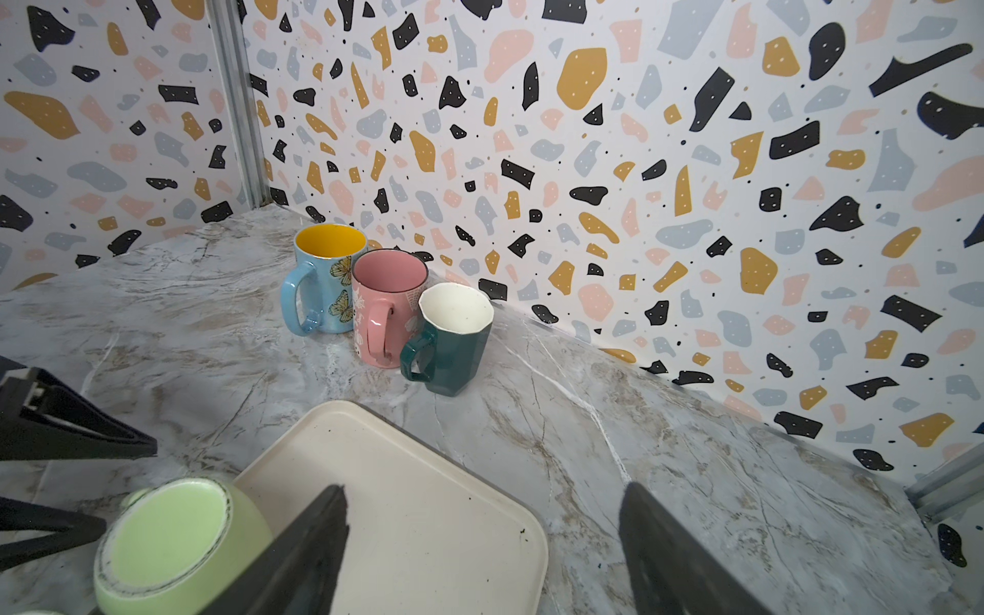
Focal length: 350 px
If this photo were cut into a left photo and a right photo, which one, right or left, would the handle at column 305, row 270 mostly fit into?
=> Left.
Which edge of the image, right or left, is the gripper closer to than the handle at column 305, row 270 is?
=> Right.
